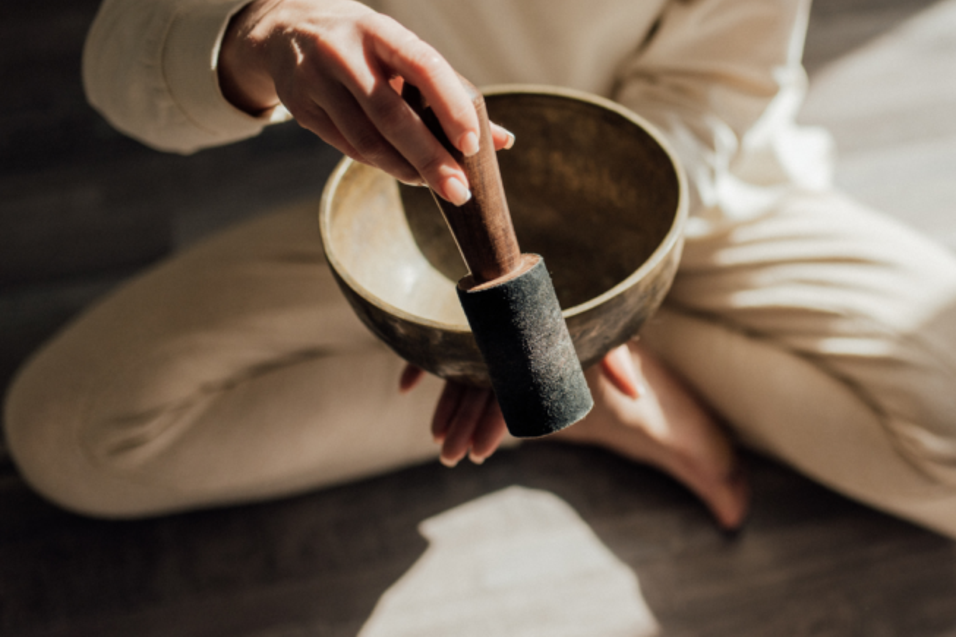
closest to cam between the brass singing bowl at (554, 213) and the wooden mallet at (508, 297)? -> It looks like the wooden mallet is nearer.
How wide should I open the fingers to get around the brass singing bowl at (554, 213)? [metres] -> Maybe 0.197 m.
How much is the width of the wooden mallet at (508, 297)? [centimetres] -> Just about 4.1 cm.
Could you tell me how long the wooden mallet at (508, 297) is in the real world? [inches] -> It measures roughly 6.6 in.
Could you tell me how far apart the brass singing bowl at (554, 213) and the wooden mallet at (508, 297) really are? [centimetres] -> approx 20.1 cm
